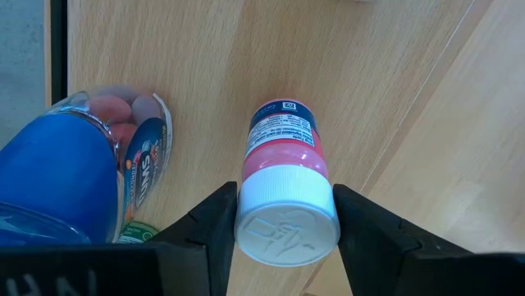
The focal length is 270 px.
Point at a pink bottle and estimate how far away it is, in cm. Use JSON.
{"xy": [285, 197], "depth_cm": 8.5}
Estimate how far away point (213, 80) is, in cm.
15.1
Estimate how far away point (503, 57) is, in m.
0.187
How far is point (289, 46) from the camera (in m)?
0.144
